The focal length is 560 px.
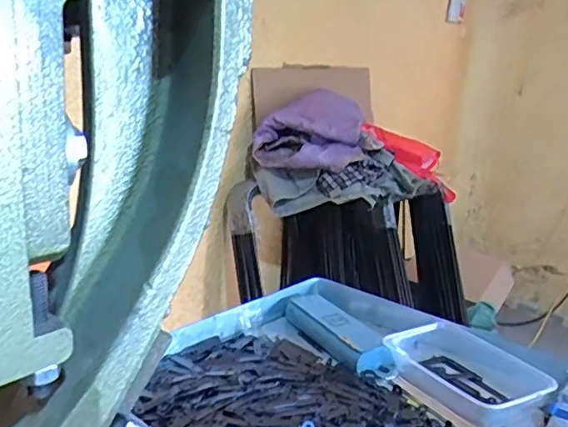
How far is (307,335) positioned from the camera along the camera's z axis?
0.71 meters

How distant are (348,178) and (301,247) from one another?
38.1cm

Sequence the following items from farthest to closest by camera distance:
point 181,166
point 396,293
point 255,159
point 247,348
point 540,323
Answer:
point 540,323, point 396,293, point 255,159, point 247,348, point 181,166

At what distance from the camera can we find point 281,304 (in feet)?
2.52

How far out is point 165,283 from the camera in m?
0.21

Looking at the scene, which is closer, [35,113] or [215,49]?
[35,113]

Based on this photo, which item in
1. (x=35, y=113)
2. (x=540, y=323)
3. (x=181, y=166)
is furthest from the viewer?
(x=540, y=323)

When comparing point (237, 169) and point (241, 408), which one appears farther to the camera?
point (237, 169)

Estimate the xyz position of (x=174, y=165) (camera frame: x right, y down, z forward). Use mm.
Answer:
(-43, -19, 221)

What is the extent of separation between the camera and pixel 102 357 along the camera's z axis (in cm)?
20.0

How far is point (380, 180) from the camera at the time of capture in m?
1.57

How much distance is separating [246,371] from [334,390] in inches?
3.73

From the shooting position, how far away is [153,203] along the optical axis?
220 millimetres

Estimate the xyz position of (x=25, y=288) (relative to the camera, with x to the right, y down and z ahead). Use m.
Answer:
(-0.079, 0.023, 0.171)

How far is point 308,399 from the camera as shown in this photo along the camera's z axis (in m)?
0.57

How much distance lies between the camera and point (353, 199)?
1.52m

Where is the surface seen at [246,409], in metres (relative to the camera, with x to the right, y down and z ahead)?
(-0.034, 0.182, 0.523)

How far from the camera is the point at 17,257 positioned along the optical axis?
0.17 metres

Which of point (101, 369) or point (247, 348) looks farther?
point (247, 348)

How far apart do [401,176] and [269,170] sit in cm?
36.7

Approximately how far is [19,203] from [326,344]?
21.81 inches

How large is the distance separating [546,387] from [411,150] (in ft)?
4.03

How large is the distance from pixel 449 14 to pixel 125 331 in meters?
2.13
